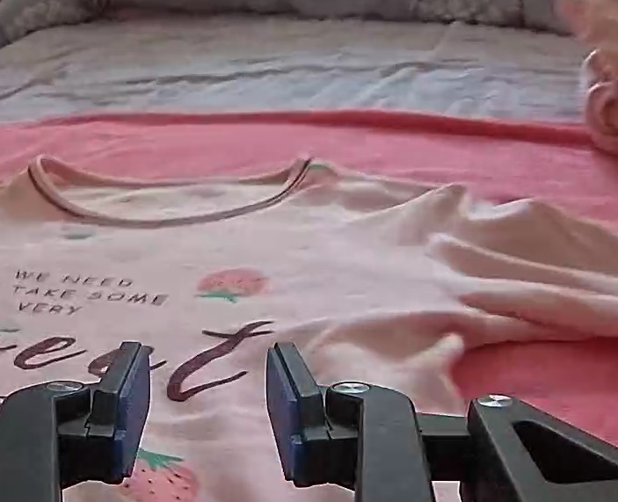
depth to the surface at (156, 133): 56.5 cm
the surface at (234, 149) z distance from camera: 52.5 cm
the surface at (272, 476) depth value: 20.4 cm
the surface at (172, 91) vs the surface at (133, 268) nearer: the surface at (133, 268)
